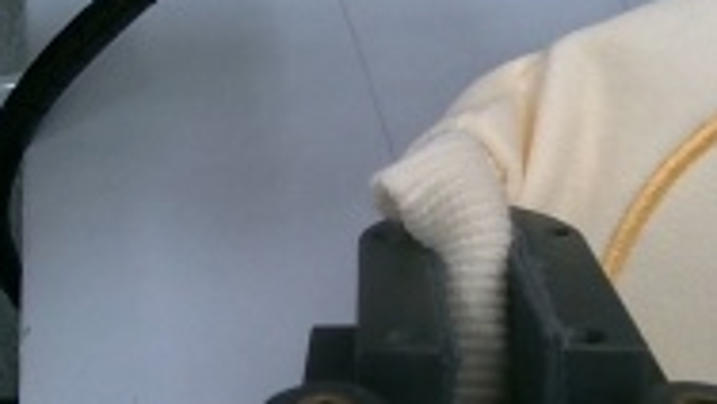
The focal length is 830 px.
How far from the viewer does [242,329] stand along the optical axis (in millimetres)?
210

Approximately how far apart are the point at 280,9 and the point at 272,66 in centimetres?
2.7

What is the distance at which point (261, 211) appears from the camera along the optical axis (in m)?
0.232

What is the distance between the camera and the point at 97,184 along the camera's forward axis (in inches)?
9.42

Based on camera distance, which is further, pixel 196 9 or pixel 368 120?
pixel 196 9

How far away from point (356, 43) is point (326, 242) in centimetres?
7.7

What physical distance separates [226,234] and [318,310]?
0.116 feet

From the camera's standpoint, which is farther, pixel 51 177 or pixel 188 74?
pixel 188 74

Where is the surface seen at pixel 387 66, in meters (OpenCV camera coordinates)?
(0.009, -0.043, 0.264)

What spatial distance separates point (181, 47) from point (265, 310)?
103mm

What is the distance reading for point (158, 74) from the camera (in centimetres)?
26.5

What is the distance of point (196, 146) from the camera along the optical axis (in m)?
0.247

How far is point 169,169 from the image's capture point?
0.793 ft

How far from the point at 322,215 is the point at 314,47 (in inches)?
2.63

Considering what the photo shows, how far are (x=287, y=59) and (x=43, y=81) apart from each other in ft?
0.241

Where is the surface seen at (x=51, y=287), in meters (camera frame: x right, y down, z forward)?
(-0.080, 0.023, 0.219)

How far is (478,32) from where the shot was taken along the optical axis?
273 millimetres

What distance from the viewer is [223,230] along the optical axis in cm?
22.9

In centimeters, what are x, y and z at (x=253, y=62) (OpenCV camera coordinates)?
(-3.3, -4.4, 26.6)

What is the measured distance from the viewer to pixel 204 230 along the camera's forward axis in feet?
0.751

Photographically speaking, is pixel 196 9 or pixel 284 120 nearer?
pixel 284 120
